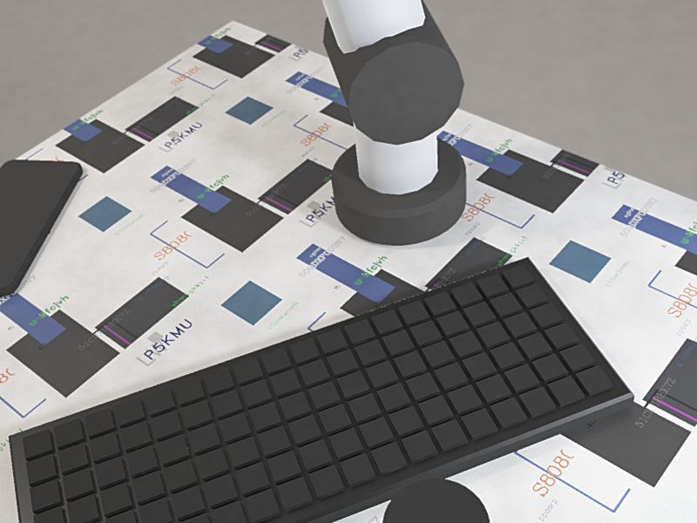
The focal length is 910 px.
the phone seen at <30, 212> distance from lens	0.718 m.
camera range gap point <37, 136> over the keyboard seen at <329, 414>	1.910 m.
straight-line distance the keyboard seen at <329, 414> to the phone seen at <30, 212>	0.324 m.
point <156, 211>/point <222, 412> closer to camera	Point <222, 412>.
